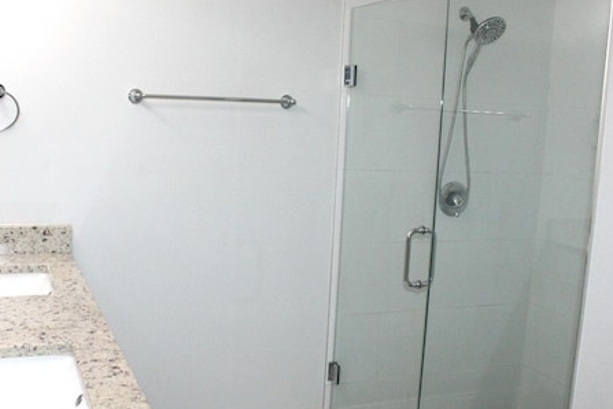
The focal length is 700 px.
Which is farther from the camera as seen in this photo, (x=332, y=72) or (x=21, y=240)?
(x=332, y=72)

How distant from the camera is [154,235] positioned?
2779mm

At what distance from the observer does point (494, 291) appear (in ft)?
8.35

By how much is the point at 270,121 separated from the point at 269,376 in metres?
1.12

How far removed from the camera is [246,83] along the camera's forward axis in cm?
286

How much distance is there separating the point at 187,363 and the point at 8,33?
1.48m

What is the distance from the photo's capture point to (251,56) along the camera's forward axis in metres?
2.86

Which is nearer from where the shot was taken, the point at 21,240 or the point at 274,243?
the point at 21,240

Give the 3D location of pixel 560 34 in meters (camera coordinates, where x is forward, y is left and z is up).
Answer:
(2.29, -0.80, 0.54)

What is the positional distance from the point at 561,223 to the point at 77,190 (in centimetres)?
172

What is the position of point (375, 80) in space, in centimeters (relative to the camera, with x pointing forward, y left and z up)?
(291, -28, 51)

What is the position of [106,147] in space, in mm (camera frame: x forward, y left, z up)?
(2652, 772, 219)

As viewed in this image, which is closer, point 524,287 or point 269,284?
point 524,287

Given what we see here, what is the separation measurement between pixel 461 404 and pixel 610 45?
4.72ft

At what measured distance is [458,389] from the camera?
2.66 meters

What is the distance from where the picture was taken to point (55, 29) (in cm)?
252

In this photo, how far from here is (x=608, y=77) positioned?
180cm

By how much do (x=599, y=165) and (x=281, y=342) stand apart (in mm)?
1703

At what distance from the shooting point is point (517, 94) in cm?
244

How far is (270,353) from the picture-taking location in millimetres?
3076

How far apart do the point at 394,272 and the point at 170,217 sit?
3.05ft
